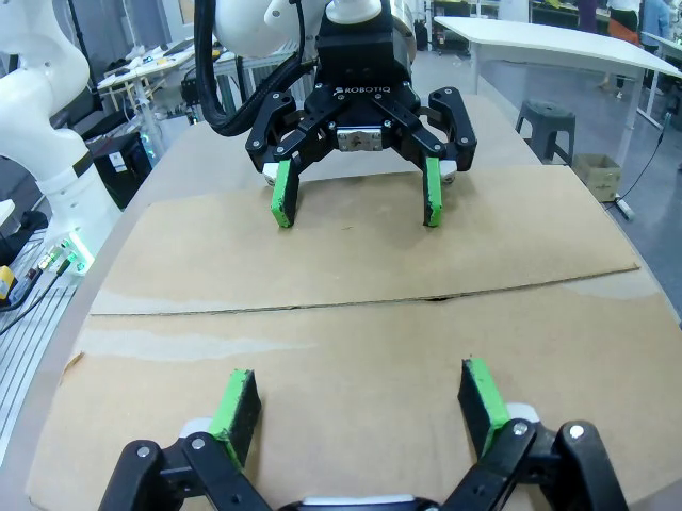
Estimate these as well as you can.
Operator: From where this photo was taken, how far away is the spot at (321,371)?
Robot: 6.0 inches
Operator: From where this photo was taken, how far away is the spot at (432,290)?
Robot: 7.0 inches
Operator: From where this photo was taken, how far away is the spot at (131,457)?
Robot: 3.3 inches
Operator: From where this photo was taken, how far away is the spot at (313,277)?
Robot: 8.9 inches
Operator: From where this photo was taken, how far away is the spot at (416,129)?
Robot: 9.7 inches
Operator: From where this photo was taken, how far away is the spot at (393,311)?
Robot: 6.8 inches
